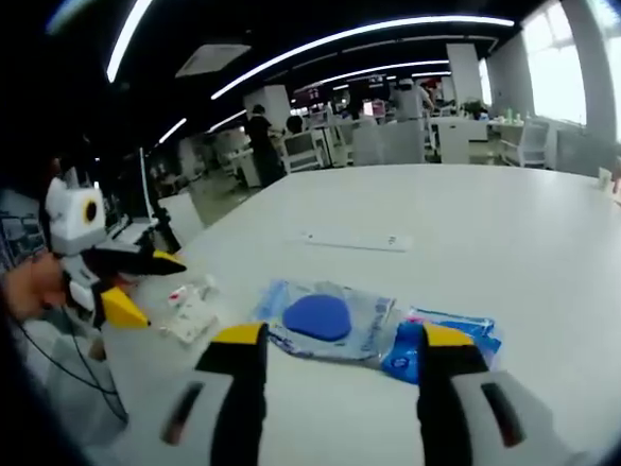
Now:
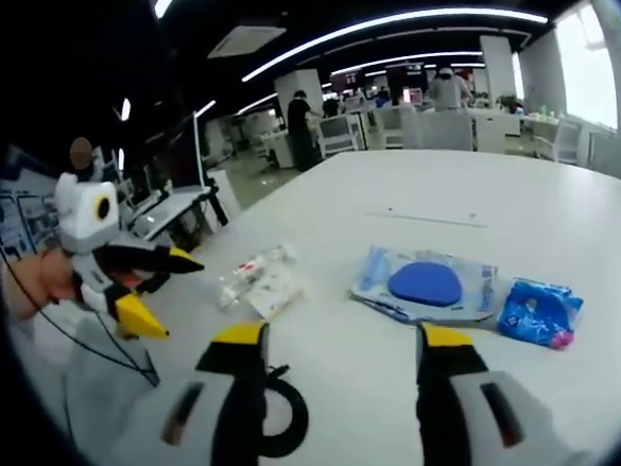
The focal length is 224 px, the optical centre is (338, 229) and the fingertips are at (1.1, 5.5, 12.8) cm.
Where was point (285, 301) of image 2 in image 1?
[202, 327]
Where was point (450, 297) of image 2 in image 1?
[336, 333]
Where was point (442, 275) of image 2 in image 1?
[333, 308]
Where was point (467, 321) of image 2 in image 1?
[347, 359]
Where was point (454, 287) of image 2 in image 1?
[343, 321]
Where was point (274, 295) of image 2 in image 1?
[188, 323]
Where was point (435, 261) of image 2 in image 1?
[331, 294]
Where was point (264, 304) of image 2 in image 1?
[182, 330]
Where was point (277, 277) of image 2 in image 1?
[190, 307]
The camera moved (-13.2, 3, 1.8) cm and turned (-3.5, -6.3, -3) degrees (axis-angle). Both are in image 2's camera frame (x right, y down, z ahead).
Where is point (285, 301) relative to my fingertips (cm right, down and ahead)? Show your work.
Same point in image 1: (202, 327)
Lens distortion: too large to triangulate
Estimated depth: about 31.8 cm
Right of the camera: about -8.1 cm
Down from the camera: about 11.0 cm
Offset = (right, down, depth) - fingertips = (-8.1, 11.0, 31.8) - (1.1, 5.5, 12.8) = (-9.2, 5.5, 19.0) cm
Between the fingers? no
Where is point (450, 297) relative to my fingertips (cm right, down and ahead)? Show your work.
Same point in image 1: (336, 333)
Lens distortion: too large to triangulate
Estimated depth: about 26.6 cm
Right of the camera: about 15.2 cm
Down from the camera: about 9.3 cm
Offset = (right, down, depth) - fingertips = (15.2, 9.3, 26.6) - (1.1, 5.5, 12.8) = (14.1, 3.8, 13.8) cm
Between the fingers? no
